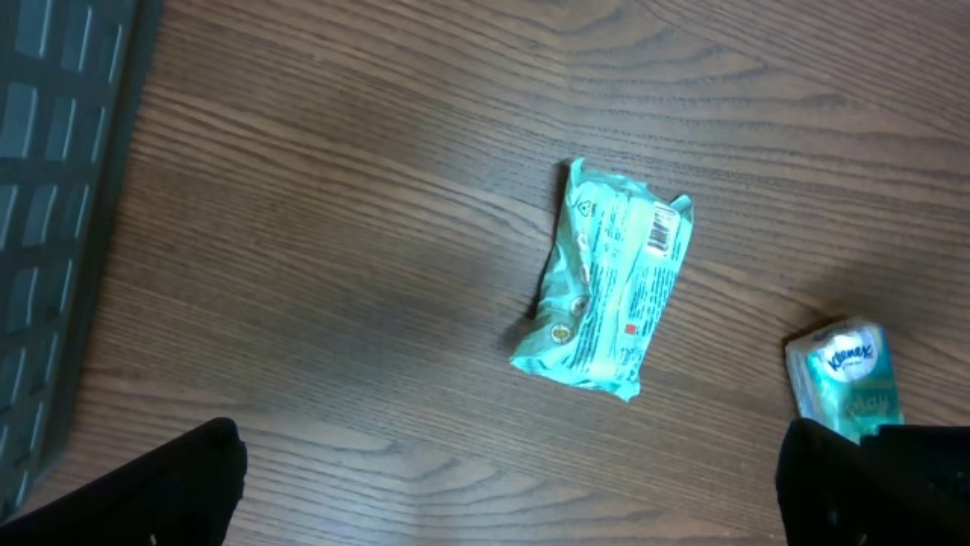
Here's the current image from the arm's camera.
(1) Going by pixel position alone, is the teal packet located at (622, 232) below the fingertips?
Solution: no
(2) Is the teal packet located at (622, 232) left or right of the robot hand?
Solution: right
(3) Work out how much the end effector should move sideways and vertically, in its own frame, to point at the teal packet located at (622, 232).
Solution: right 7.4 centimeters, down 2.6 centimeters
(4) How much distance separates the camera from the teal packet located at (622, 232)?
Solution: 26.9 centimeters
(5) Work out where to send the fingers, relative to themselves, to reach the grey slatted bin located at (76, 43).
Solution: left 15.9 centimeters, up 7.0 centimeters, forward 13.9 centimeters
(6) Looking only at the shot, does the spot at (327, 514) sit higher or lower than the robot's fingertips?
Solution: lower
